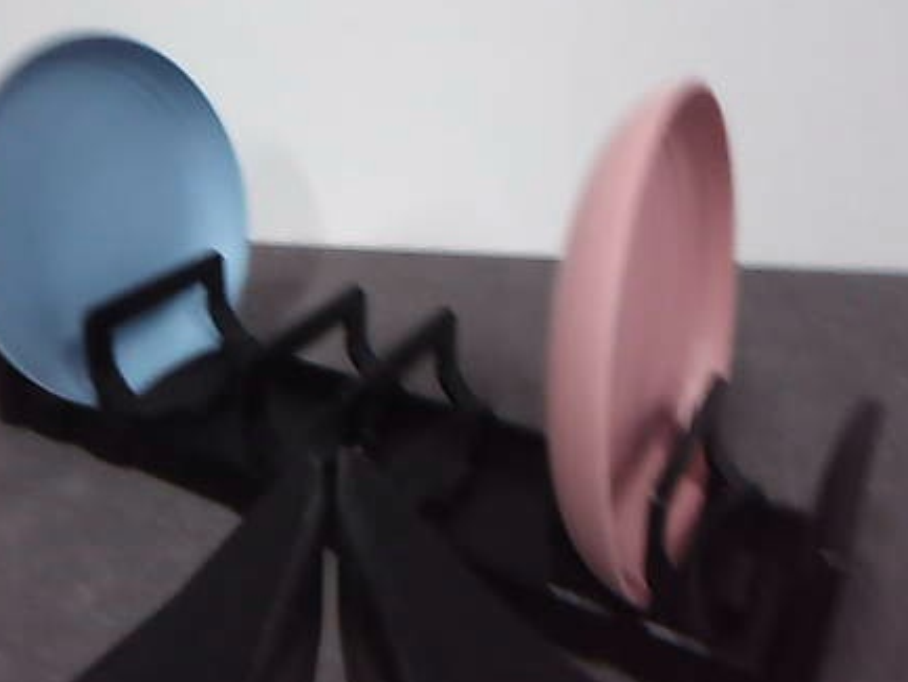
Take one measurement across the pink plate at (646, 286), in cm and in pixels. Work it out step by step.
Actual span ≈ 17.2 cm
Opposite edges: (617, 592), (664, 91)
Apparent span = sqrt((664 - 617)^2 + (592 - 91)^2) = 503 px
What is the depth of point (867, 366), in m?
0.577
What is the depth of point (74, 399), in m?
0.473
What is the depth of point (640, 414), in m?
0.408
